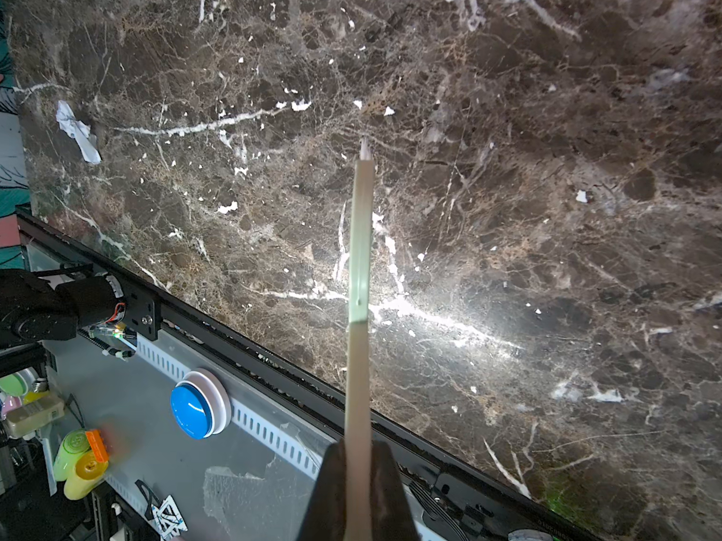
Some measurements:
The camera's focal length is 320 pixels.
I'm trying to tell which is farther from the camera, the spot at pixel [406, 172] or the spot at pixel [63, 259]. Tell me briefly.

The spot at pixel [63, 259] is deeper.

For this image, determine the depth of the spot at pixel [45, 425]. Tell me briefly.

About 67.0 centimetres from the camera.

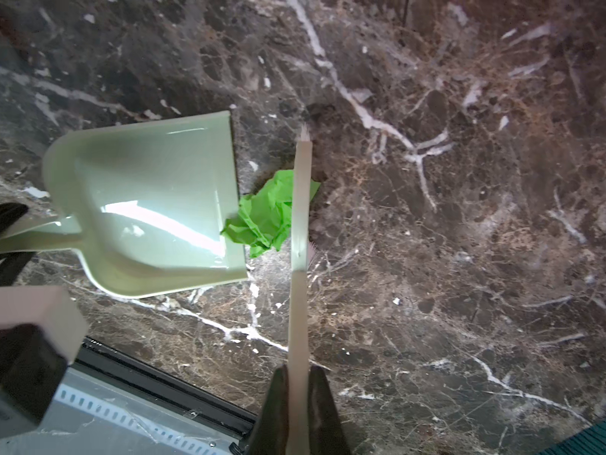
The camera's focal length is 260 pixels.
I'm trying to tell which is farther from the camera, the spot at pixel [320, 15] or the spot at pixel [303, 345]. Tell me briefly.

The spot at pixel [320, 15] is deeper.

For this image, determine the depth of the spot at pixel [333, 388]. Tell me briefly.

About 29.8 centimetres from the camera.

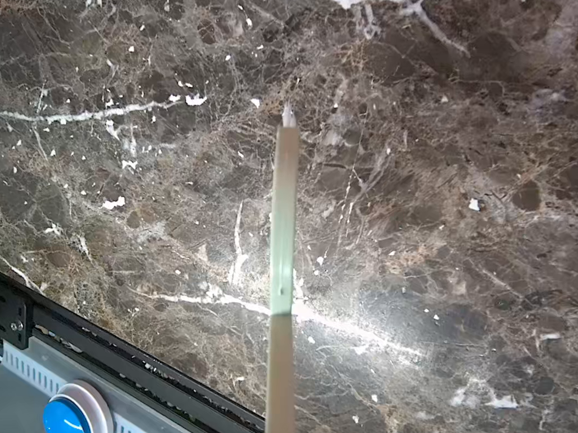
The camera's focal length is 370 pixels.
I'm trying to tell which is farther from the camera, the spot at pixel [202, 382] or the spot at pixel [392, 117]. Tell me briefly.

The spot at pixel [202, 382] is deeper.

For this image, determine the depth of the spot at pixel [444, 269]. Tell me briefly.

About 26.6 centimetres from the camera.

